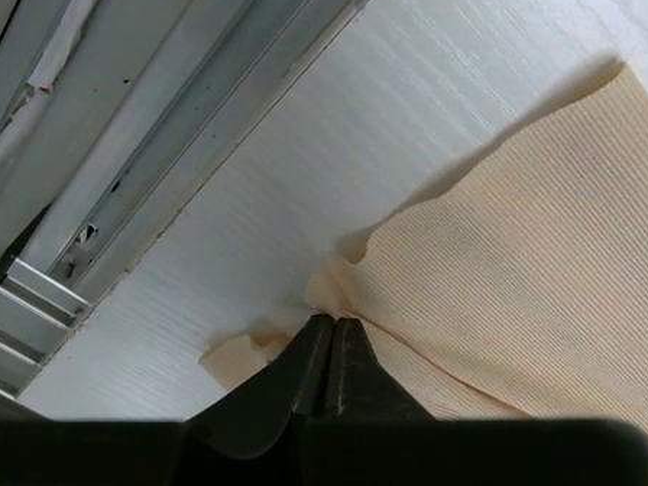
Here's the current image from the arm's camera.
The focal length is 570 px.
farther from viewpoint the surface at (314, 90) vs the aluminium rail at (193, 101): The aluminium rail at (193, 101).
farther object (the surface at (589, 220) | the surface at (169, 135)): The surface at (169, 135).
camera range to the surface at (250, 211): 6 inches.
depth at the surface at (193, 336): 7 inches.
the surface at (585, 57) observed depth: 4 inches.
